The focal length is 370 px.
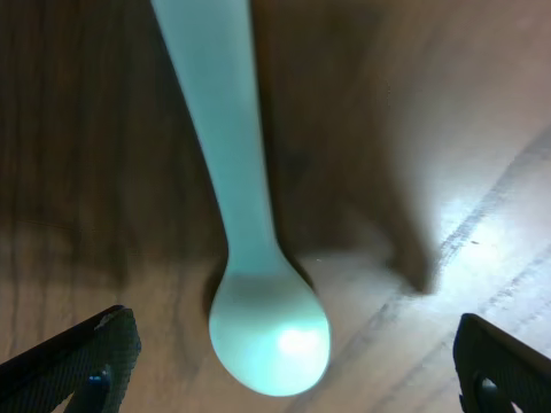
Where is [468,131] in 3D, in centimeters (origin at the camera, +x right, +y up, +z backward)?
(4.6, 1.8, -8.6)

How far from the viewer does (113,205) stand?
100 mm

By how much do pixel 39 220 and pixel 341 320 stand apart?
8.9 cm

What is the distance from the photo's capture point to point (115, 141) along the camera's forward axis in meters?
0.09

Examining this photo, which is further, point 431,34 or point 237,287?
point 237,287

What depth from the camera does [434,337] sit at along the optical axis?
11.2cm

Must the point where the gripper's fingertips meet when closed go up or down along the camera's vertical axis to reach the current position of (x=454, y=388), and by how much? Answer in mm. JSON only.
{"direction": "down", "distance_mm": 26}

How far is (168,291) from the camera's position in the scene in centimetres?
11.0

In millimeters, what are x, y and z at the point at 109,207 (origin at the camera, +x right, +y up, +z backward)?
(-44, 0, -100)

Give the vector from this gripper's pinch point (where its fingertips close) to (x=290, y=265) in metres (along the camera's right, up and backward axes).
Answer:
(0.001, 0.018, -0.007)

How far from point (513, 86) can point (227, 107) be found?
0.07 meters

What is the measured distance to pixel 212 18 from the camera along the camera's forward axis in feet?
0.25

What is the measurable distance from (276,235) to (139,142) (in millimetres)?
42

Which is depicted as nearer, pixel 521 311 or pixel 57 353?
pixel 57 353

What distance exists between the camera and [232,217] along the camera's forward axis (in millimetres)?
95

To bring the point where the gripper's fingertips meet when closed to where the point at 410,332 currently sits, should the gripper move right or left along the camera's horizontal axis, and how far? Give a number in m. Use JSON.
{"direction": "right", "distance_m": 0.037}

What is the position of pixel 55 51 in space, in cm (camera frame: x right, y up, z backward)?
(-4.9, 3.5, -8.5)

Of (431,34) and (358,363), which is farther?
(358,363)

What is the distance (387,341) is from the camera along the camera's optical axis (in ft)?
0.37

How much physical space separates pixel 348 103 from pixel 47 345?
8.2 centimetres

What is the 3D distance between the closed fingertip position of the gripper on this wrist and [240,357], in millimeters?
21

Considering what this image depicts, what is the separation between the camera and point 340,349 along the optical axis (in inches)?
4.56

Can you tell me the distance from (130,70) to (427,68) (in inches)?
2.65

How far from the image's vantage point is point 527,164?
0.291 ft

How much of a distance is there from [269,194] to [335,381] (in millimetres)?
69
